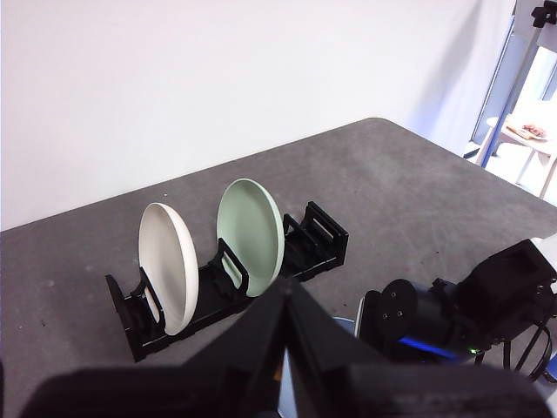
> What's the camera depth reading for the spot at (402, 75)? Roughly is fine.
About 124 centimeters.
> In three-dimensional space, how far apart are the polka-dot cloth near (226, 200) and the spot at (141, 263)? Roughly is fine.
I can't tell, because I don't see any polka-dot cloth.
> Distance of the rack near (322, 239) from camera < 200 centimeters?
yep
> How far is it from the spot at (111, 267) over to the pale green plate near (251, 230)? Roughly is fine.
About 27 centimeters apart.
